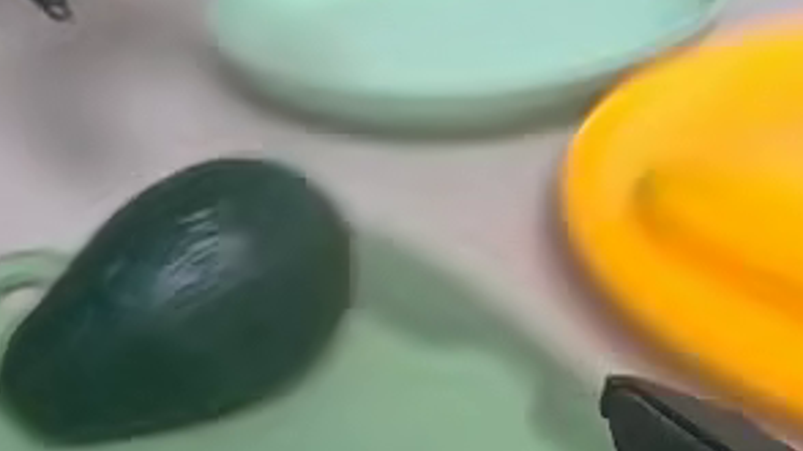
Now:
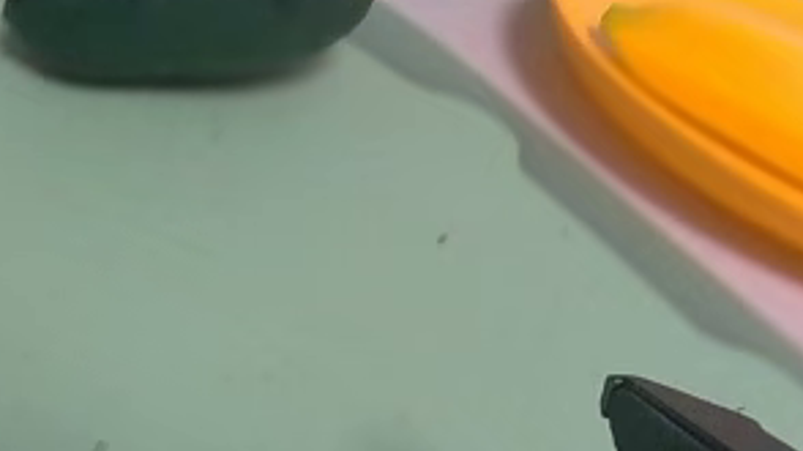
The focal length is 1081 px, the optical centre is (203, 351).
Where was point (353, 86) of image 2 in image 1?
[359, 370]
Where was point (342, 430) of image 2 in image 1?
out of view
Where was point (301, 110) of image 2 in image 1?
[304, 412]
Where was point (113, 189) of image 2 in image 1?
out of view
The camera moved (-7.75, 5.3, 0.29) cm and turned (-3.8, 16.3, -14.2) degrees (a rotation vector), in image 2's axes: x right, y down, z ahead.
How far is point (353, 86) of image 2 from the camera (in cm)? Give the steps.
In image 1: (359, 370)
Lens distortion: small
With the camera's turn undone = (359, 370) rotated by (3.8, -16.3, 14.2) degrees = (52, 298)
Parallax in x = 52 - 353 = -301 px
Pixels from centre = 52 - 203 = -151 px
Depth = (focal length × move right - pixels from centre × move ahead) / parallax = (1081 × (-7.75) - (-151) × 0.29) / (-301) = (-8377.75 - (-43.79)) / (-301) = -8333.96 / (-301) = 27.7 cm
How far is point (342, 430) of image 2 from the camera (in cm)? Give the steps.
In image 1: out of view, so can't triangulate
Estimated depth ≈ 18.9 cm
